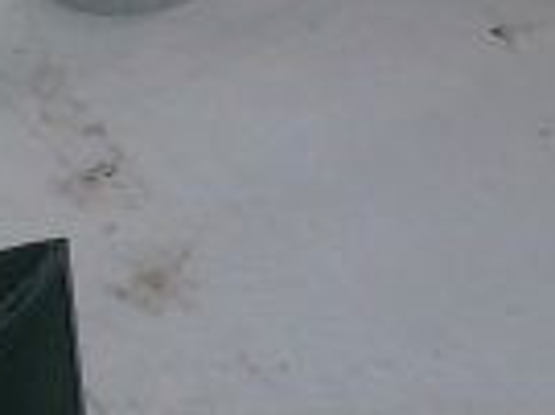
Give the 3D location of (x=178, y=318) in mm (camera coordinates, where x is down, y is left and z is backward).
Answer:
(23, 20, -185)

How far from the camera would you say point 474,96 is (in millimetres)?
235

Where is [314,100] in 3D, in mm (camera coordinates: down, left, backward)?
(-28, -10, -236)

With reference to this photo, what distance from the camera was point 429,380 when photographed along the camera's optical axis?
171mm

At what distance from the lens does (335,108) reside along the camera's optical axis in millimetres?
233

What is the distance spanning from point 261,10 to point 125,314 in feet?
0.387

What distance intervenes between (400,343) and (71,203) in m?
0.085

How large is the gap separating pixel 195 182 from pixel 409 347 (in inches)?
2.70

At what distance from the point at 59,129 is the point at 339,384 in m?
0.105

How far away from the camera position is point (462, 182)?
212mm

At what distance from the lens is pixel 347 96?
0.777 feet

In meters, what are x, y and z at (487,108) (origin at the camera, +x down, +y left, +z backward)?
(-0.025, -0.055, -0.232)

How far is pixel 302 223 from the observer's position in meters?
0.204

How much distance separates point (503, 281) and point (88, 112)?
0.115m

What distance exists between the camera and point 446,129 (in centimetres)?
22.6

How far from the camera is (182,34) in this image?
26.0cm

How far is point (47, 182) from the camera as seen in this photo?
0.217 m
